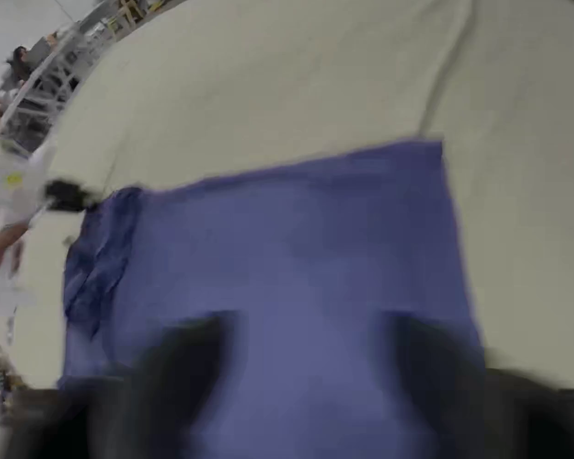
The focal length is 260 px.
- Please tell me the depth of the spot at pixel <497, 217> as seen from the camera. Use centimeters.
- 18.9 cm
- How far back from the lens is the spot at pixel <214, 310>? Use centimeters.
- 22.3 cm
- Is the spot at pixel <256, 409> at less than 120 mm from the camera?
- no
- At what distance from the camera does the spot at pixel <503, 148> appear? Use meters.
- 0.203 m
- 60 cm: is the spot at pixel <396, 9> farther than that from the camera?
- no
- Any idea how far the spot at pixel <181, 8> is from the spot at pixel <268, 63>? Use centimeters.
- 84.9 cm
